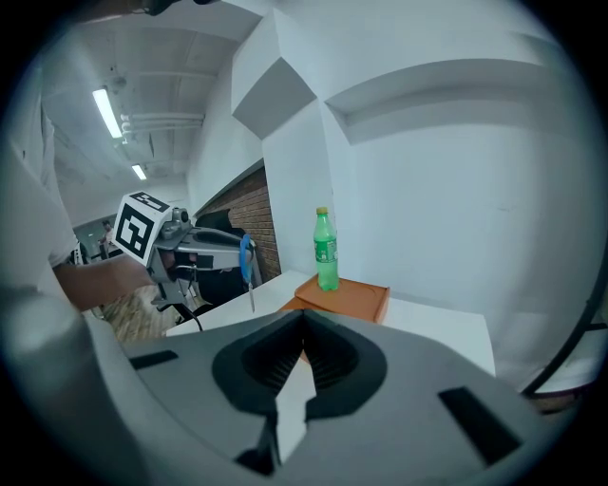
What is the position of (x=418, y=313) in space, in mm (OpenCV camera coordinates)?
(330, 210, 318)

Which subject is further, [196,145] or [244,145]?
[196,145]

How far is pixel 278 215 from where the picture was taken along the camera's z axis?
2.390 feet

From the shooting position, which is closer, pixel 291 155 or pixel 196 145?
pixel 291 155

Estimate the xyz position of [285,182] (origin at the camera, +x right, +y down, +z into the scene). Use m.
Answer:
(-0.083, -0.267, 0.629)

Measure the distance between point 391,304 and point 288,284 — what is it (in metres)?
0.406

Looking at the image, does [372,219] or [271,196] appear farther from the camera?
[271,196]

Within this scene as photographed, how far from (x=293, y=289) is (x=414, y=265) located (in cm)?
50.9

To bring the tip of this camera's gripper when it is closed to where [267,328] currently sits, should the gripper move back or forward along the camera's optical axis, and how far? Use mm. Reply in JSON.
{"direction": "back", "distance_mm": 33}

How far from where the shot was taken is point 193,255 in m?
0.157

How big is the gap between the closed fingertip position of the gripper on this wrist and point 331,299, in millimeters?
295

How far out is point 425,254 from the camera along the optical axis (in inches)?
17.95

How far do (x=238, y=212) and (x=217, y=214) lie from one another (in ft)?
2.185

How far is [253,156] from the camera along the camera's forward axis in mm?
875

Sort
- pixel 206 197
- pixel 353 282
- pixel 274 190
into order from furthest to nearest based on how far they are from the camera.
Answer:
pixel 206 197, pixel 274 190, pixel 353 282

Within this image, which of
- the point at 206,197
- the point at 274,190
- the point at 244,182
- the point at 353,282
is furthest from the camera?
the point at 206,197

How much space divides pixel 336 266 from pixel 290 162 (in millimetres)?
476

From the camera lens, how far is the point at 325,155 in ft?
1.487

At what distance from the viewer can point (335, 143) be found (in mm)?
473

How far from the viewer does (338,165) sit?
1.610ft

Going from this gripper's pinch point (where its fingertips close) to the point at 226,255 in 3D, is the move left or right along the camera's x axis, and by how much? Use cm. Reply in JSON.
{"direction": "left", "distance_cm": 9.8}

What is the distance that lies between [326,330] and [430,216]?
0.577 metres

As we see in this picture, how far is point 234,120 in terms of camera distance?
960 mm

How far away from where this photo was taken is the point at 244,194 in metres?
1.361

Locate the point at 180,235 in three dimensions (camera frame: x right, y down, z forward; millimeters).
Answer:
(-170, -6, 161)

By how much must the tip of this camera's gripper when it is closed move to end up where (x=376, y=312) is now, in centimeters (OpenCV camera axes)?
(17.5, 11.3, 18.1)

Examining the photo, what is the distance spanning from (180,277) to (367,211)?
64.4cm
